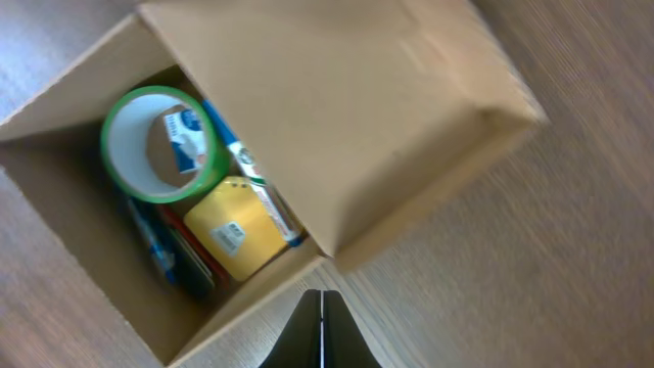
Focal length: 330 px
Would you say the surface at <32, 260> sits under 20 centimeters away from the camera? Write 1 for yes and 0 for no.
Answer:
0
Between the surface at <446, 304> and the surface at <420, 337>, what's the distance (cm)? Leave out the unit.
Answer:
4.1
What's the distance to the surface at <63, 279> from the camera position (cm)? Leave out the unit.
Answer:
31.8
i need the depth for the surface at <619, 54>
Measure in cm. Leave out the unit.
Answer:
28.8
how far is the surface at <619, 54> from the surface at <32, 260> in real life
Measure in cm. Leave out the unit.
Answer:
57.4
